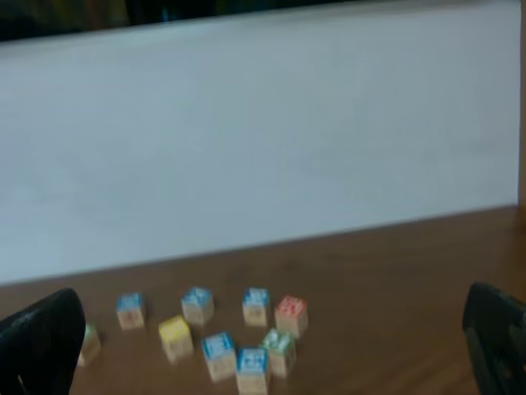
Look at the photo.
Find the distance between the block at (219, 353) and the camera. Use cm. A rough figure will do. 39 centimetres
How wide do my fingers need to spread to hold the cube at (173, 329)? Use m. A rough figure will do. 0.03 metres
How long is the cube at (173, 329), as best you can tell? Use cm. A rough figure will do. 4 centimetres
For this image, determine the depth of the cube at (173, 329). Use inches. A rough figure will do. 17 inches
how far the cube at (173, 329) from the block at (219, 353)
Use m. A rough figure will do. 0.08 metres
